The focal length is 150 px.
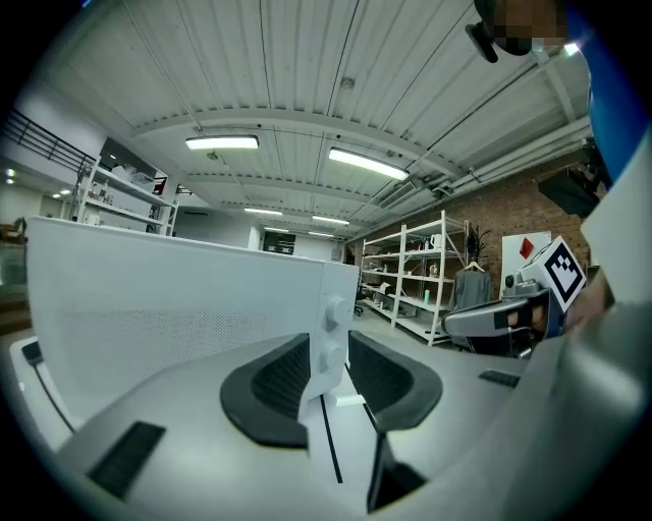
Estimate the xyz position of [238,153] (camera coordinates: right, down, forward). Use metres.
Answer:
(-1.657, -1.991, 2.323)

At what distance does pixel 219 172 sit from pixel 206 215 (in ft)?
5.352

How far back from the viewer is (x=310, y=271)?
0.653ft

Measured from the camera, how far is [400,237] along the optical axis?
310.6 cm

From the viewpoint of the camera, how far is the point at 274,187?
336.5 cm

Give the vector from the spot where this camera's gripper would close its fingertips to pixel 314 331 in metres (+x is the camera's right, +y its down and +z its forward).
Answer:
(-0.027, 0.049, 0.096)

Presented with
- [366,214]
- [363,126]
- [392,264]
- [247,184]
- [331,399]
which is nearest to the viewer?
[331,399]

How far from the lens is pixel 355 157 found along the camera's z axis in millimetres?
1843

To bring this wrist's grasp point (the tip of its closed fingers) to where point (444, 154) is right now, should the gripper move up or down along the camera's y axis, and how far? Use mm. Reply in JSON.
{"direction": "up", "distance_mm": 1691}

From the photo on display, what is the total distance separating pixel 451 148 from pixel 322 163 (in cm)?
218.7

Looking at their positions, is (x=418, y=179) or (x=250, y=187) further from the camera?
(x=250, y=187)

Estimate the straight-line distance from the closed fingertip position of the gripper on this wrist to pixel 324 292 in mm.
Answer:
106

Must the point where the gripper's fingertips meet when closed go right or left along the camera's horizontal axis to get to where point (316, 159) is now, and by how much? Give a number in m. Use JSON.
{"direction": "left", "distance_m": 0.213}

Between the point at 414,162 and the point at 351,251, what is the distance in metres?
2.993

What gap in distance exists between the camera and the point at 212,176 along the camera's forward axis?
304.0 cm

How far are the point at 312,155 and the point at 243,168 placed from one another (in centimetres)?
162.4

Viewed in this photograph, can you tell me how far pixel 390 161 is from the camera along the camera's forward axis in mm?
2266

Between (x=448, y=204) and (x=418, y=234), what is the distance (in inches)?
35.65

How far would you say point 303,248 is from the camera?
15.186 feet

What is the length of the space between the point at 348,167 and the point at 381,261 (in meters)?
2.706

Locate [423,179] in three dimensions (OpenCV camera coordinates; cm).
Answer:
(185.4, -154.8, 252.3)

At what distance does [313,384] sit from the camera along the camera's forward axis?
0.210 meters

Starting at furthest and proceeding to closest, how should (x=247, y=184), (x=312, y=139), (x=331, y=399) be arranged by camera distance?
(x=247, y=184) > (x=312, y=139) > (x=331, y=399)

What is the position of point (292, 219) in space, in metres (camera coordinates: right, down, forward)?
(-1.015, -1.174, 4.387)

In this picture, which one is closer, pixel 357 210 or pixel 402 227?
pixel 402 227

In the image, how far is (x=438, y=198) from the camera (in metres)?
2.484

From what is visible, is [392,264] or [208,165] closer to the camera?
[208,165]
